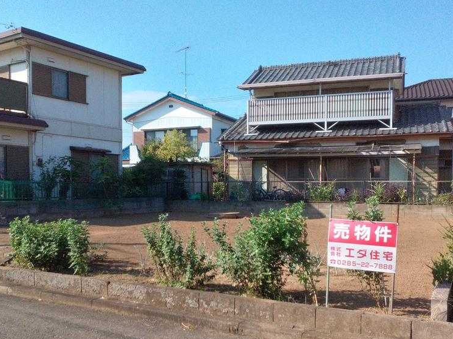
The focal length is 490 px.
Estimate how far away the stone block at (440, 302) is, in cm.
472.3
